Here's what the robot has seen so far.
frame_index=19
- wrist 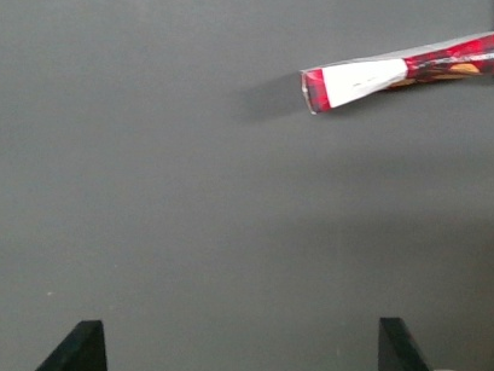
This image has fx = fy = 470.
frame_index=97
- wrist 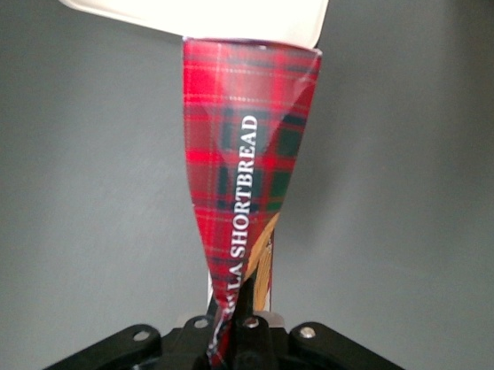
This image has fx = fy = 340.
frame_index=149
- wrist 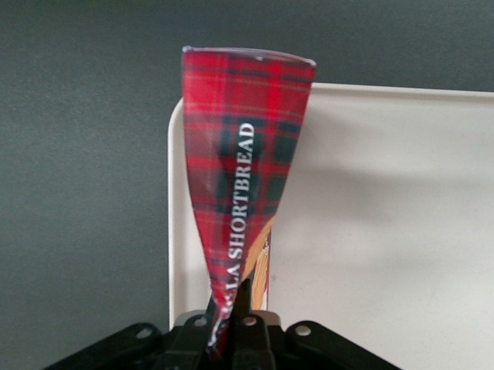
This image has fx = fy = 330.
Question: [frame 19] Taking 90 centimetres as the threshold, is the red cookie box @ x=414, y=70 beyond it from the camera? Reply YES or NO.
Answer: NO

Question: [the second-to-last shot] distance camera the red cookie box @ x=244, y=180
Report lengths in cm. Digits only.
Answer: 10.2

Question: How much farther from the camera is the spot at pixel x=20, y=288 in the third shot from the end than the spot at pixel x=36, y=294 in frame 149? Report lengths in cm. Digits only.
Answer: 41.8

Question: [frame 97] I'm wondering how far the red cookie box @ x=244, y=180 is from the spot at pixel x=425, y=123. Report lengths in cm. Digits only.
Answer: 34.7

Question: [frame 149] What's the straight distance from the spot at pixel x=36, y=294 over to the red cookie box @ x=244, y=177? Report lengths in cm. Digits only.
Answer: 19.7

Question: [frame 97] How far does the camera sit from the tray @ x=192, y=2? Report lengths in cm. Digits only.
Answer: 34.0

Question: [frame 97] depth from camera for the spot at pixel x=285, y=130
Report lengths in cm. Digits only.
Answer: 10.1

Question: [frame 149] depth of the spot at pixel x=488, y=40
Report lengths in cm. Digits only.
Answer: 21.3

